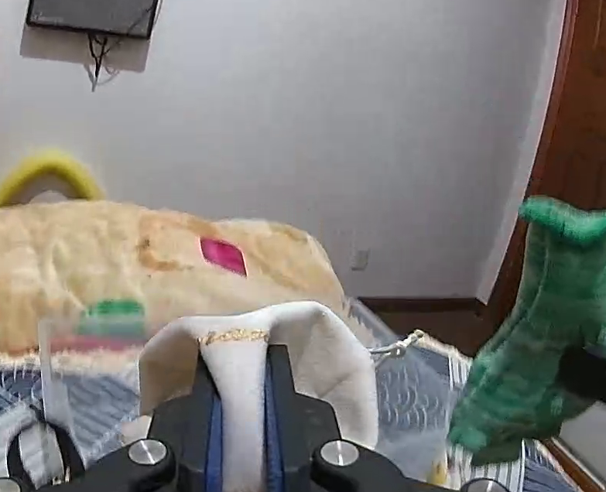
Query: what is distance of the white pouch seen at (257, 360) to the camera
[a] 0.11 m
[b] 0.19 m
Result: a
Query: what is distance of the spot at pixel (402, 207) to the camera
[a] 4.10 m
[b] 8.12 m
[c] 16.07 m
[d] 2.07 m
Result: d
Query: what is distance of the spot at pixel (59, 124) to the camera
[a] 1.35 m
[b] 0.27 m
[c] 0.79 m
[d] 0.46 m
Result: a
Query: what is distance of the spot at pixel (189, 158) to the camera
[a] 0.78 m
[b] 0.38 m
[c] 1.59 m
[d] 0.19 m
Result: c
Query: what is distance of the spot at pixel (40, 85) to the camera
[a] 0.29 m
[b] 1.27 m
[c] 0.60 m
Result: b
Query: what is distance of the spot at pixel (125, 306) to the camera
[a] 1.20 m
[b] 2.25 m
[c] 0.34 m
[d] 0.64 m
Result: d
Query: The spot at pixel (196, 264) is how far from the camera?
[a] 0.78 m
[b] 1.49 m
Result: a
